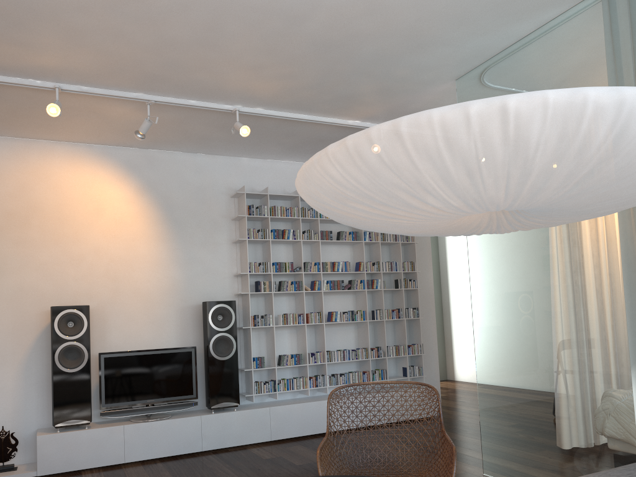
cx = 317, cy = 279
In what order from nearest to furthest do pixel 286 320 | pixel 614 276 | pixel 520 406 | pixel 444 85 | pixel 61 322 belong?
pixel 614 276, pixel 520 406, pixel 444 85, pixel 61 322, pixel 286 320

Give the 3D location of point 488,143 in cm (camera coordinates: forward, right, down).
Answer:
(140, 44, -35)

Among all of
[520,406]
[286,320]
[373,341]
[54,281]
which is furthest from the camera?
[373,341]

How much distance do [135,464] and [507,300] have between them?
3.22m

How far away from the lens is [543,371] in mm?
3292

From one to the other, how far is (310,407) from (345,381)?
534mm

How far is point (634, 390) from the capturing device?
9.11 feet

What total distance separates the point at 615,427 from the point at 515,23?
233cm

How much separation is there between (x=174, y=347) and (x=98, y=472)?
124cm

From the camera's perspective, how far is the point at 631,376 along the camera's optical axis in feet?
9.15

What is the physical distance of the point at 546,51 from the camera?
3233mm

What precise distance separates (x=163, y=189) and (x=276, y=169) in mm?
1184

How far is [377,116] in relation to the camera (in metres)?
4.61

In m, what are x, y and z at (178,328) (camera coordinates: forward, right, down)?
(5.14, -1.30, 0.45)

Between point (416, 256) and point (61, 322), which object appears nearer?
point (61, 322)

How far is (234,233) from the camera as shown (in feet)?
17.9

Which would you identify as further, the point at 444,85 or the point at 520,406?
the point at 444,85

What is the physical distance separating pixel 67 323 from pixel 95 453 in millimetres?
1076

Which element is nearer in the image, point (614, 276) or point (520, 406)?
point (614, 276)

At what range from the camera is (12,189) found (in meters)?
4.64

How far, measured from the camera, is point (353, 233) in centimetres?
582

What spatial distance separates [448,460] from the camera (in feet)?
9.44

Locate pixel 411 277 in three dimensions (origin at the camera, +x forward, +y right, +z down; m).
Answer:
(6.20, 1.05, -0.03)
